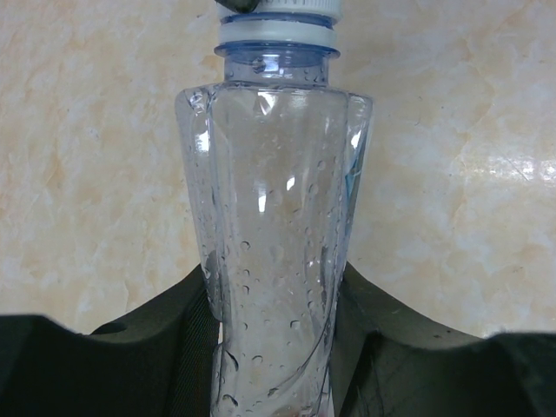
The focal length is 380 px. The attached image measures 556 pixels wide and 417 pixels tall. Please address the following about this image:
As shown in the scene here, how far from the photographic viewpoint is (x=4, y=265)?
0.392 meters

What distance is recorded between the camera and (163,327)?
0.244ft

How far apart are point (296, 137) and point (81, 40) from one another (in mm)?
456

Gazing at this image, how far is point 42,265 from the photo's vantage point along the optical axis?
1.207 feet

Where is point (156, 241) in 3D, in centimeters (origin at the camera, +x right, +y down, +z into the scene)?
(-10.2, 2.8, 31.5)

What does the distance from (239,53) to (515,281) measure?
0.649ft

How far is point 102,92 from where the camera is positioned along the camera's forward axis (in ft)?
1.286

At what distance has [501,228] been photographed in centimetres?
21.5

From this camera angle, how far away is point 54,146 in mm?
405

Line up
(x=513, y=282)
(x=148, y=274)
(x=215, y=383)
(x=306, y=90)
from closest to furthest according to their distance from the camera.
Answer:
(x=306, y=90) → (x=215, y=383) → (x=513, y=282) → (x=148, y=274)

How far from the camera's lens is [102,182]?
0.359 meters

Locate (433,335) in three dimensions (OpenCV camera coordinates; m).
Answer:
(0.029, 0.024, 0.070)

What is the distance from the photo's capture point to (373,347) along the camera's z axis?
0.081 metres

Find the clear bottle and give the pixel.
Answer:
(274, 200)

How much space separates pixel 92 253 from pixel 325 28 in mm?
324

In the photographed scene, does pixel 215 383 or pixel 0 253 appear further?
pixel 0 253

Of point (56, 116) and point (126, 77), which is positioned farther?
point (56, 116)

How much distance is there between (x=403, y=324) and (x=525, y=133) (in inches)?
7.82
